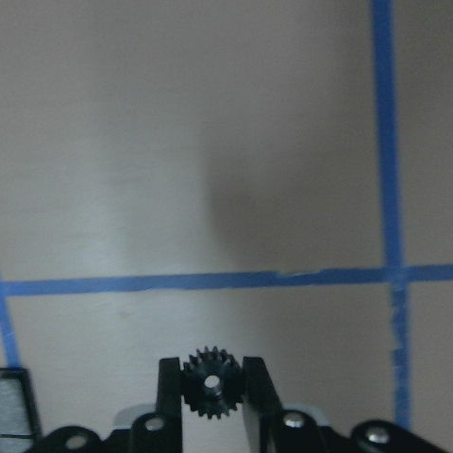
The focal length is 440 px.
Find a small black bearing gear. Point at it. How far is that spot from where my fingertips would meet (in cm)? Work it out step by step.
Where the fingertips would meet: at (211, 385), depth ≈ 16.0 cm
Small black bearing gear: at (210, 377), depth ≈ 15.0 cm
Forward = object depth − fingertip depth = 15.0 − 16.0 = -1.0 cm
Right of the fingertips ≈ -0.1 cm
Down from the fingertips ≈ -0.6 cm
Total distance = √(forward² + right² + down²) = √((-1.0)² + (-0.1)² + (-0.6)²) = 1.2 cm
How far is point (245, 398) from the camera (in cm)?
13.9
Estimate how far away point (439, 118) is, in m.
0.222
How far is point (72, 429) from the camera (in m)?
0.109
